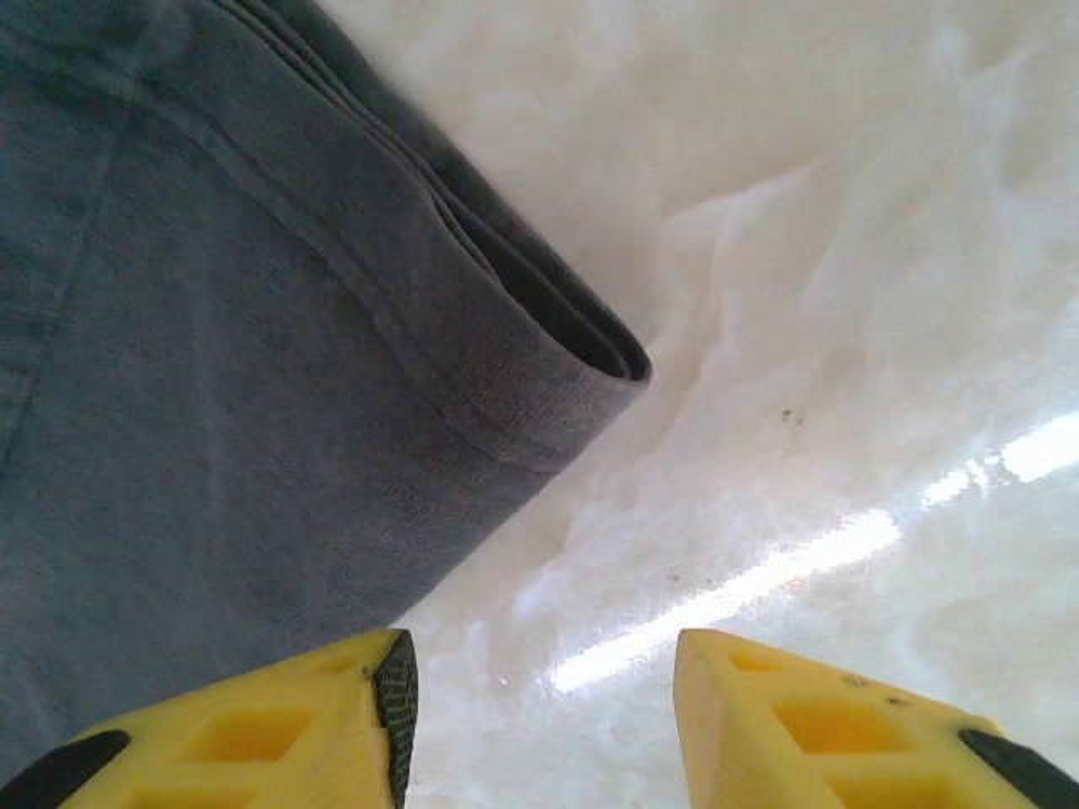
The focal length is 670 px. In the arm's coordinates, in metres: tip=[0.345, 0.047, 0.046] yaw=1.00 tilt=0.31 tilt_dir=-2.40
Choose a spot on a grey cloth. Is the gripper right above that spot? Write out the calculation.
Grey cloth: pixel (297, 361)
Spot straight below the gripper: (601, 524)
Error right in the picture: about -0.059 m
Error up in the picture: about 0.030 m
Picture right, in the arm's axes = (cos(yaw), sin(yaw)) = (cos(1.00), sin(1.00)) = (0.540, 0.841)
Picture up, in the arm's axes = (-sin(yaw), cos(yaw)) = (-0.841, 0.540)
Move = error right * picture right + error up * picture up = -0.059 * (0.540, 0.841) + 0.030 * (-0.841, 0.540) = (-0.057, -0.033) m
Target = tip + move = (0.345, 0.047) + (-0.057, -0.033) = (0.288, 0.014) m
Length of the move = sqrt((-0.057)^2 + (-0.033)^2) = 0.066 m
Lined up (within 0.02 m)? 0.066 >= 0.02, so no
